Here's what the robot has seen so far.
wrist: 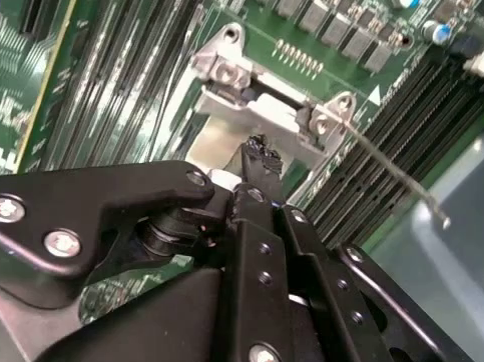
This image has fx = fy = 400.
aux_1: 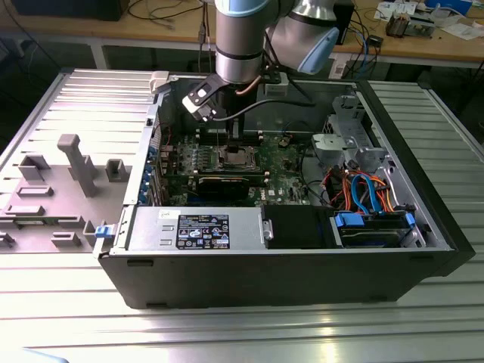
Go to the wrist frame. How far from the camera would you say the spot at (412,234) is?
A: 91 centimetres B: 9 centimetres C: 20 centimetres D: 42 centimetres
C
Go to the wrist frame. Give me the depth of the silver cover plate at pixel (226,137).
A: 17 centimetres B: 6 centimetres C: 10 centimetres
A
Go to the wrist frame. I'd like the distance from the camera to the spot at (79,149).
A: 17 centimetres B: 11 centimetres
A
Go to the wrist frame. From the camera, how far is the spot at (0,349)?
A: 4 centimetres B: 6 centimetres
B
